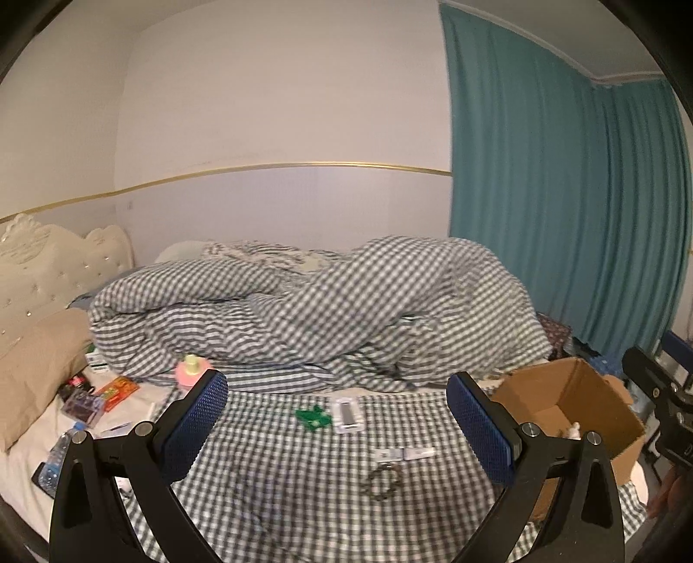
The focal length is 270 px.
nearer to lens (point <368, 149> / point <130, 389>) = point <130, 389>
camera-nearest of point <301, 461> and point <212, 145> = point <301, 461>
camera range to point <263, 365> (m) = 0.60
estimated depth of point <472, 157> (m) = 1.22
